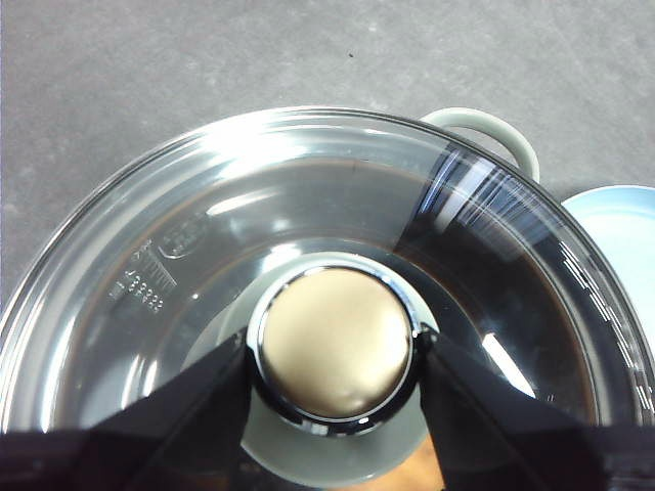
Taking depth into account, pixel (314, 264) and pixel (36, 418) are 121 mm apart.
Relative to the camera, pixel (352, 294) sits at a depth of 115 mm.
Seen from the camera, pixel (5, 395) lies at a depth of 161 mm.
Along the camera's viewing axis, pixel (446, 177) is 218 mm out.
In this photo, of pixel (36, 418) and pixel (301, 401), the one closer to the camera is pixel (301, 401).
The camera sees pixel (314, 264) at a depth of 121 mm.
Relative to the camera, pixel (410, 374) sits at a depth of 113 mm.
